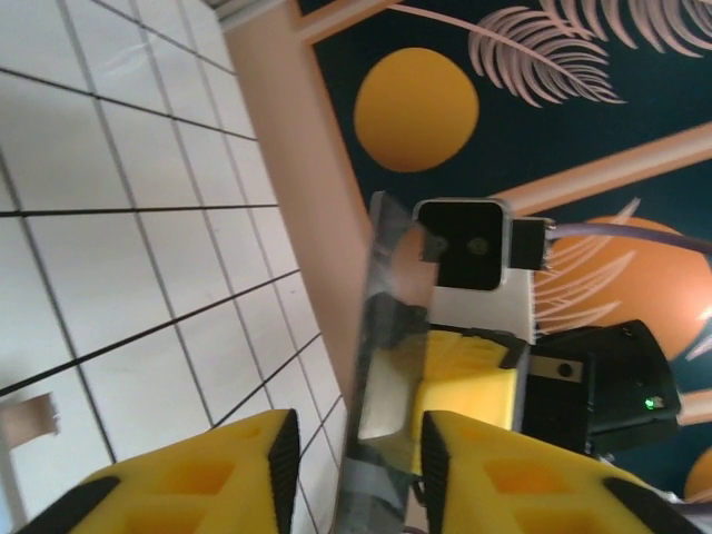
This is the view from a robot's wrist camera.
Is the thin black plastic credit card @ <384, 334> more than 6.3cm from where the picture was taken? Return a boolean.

True

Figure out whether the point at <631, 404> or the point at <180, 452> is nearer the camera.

point at <180, 452>

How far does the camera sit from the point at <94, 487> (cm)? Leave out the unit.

6.1

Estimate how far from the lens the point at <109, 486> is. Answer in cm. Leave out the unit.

6.1

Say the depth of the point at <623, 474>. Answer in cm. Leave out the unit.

6.5

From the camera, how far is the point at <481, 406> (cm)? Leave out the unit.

13.3

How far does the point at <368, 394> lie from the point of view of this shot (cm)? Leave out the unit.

10.1

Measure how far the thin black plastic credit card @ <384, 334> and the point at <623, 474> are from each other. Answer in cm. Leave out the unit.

5.5

